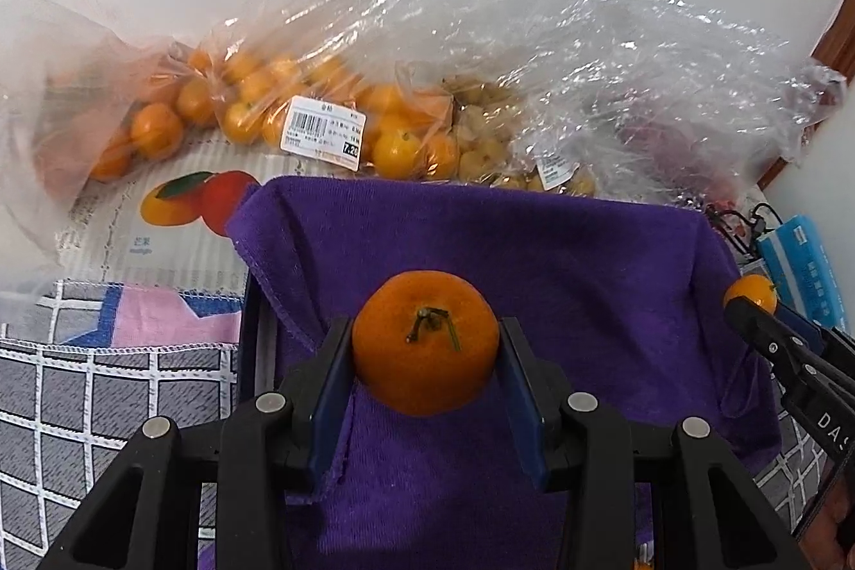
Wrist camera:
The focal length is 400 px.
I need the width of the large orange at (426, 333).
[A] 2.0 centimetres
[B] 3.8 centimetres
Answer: [B]
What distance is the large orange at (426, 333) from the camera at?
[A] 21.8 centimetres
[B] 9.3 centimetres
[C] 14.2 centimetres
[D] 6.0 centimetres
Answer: [B]
